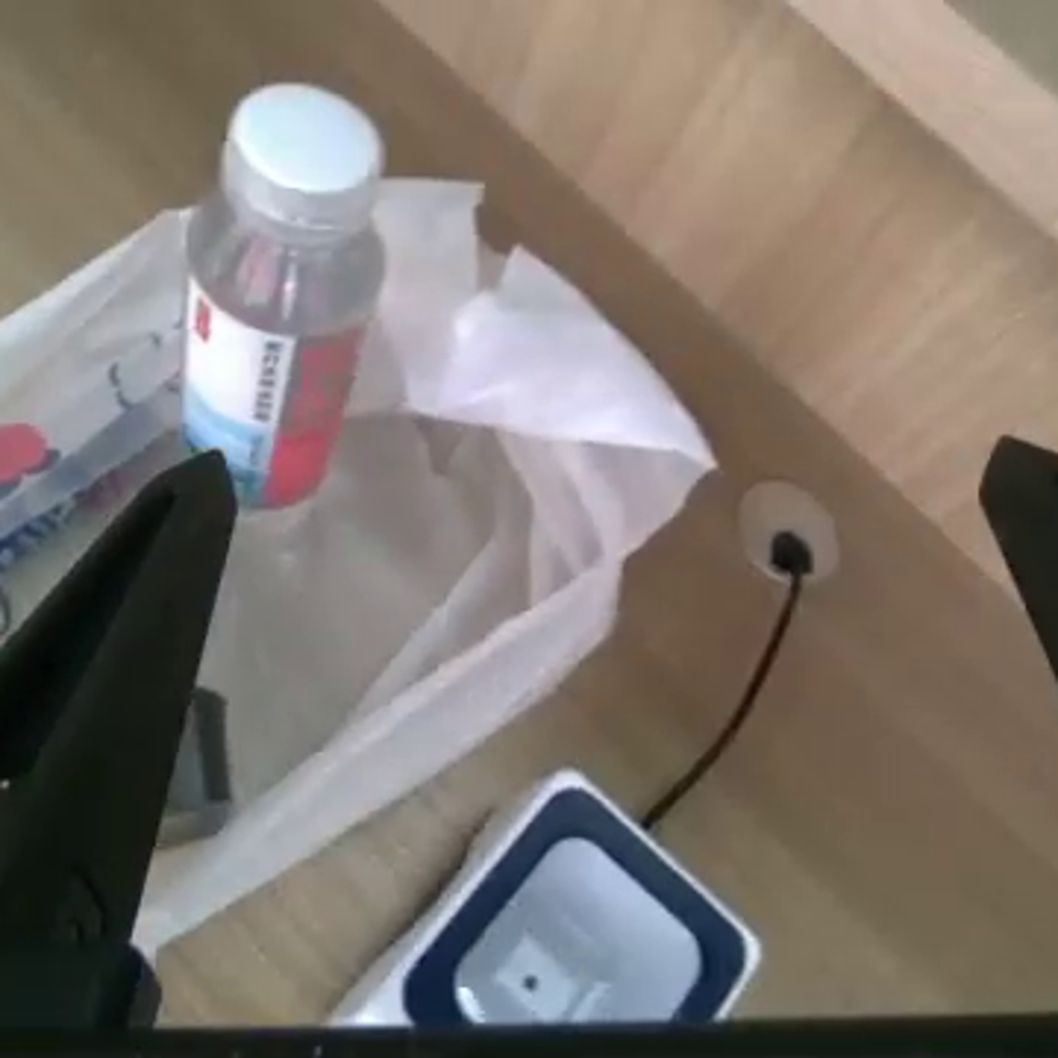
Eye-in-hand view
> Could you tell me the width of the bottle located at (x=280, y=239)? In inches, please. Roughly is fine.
Around 2 in
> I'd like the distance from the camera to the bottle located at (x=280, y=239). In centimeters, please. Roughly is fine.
Around 26 cm
